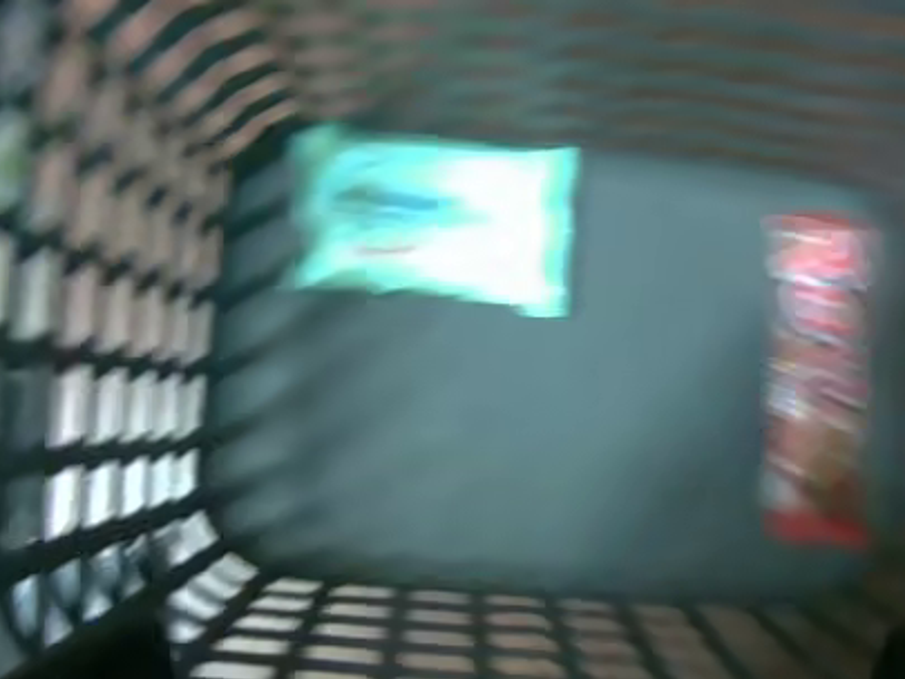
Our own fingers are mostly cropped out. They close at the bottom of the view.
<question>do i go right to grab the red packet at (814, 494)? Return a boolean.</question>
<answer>true</answer>
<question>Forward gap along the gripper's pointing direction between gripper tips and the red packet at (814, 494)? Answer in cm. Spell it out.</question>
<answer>twenty-six centimetres</answer>
